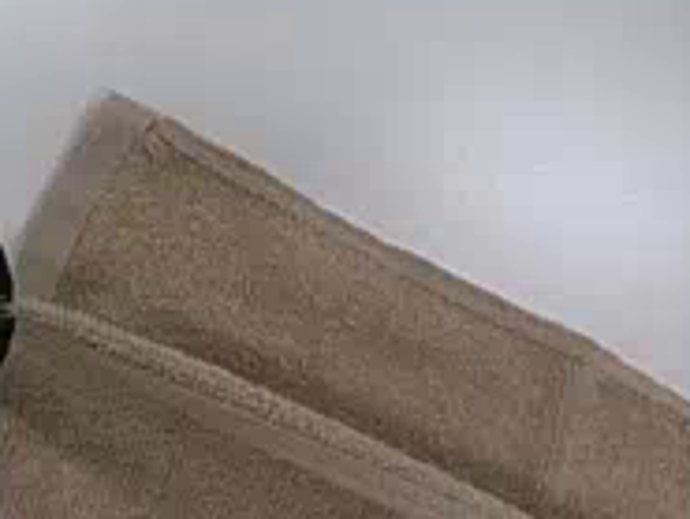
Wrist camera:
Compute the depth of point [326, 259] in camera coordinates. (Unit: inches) about 11.3in
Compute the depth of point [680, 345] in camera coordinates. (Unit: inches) about 13.9in
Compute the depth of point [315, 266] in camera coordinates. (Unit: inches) about 11.2in
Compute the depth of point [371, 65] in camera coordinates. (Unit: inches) about 12.6in
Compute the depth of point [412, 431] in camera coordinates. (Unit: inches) about 10.8in
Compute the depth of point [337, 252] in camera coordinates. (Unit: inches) about 11.4in
